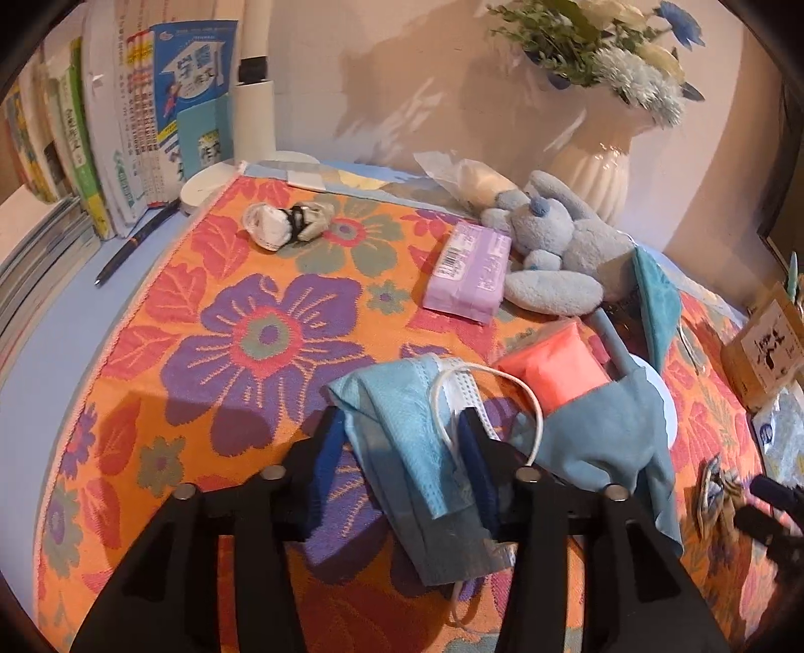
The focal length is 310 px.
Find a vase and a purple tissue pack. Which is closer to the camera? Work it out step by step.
Vase: at (598, 161), depth ≈ 20.7 cm
Purple tissue pack: at (468, 271), depth ≈ 17.3 cm
Compare the depths: 17.3 < 20.7
Answer: purple tissue pack
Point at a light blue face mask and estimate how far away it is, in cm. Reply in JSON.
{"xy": [402, 437], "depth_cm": 10.6}
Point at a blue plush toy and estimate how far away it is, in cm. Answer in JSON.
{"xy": [563, 251], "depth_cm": 19.6}
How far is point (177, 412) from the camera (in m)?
0.113
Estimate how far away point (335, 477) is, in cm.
11.0
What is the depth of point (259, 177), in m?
0.231
